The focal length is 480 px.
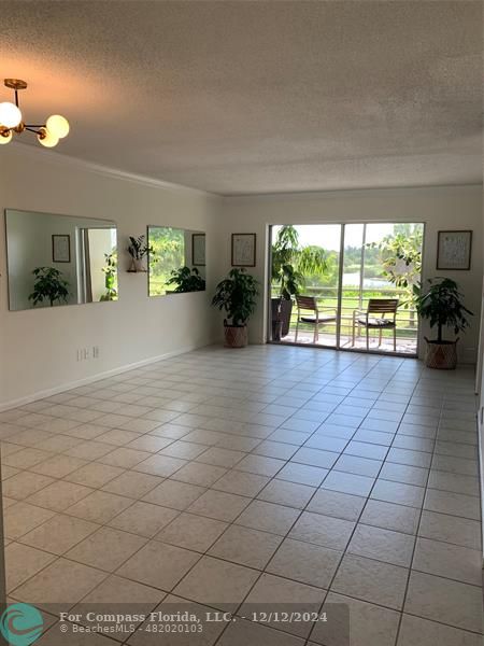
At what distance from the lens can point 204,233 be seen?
7.29 meters

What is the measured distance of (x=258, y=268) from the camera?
7.59 m

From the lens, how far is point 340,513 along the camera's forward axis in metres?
2.62

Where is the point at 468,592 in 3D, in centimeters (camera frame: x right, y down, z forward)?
(94, 111, 200)

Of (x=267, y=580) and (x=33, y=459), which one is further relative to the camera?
(x=33, y=459)

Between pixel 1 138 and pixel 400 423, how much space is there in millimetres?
3517

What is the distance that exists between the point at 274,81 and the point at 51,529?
2.62 meters

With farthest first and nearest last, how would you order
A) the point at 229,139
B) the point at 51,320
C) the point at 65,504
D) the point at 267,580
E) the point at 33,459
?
the point at 51,320
the point at 229,139
the point at 33,459
the point at 65,504
the point at 267,580

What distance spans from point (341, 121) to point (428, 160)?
1.75 metres

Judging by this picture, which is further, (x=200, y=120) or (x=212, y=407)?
(x=212, y=407)

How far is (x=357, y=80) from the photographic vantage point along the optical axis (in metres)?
2.61

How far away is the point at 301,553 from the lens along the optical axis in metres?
2.27

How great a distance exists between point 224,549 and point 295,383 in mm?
3137

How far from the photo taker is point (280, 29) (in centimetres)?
205

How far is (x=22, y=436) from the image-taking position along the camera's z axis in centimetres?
366

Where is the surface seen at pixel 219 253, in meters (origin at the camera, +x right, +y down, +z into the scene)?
(-0.35, -1.11, 7.73)

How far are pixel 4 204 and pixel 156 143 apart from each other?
4.62ft

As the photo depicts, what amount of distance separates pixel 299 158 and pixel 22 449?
345 cm

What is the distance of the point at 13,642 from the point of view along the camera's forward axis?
175 centimetres

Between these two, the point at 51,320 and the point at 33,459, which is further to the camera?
the point at 51,320

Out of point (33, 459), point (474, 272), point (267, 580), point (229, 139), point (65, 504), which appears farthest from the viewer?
point (474, 272)

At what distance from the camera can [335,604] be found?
194cm

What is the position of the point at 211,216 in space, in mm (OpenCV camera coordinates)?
(-469, -1622, 7422)
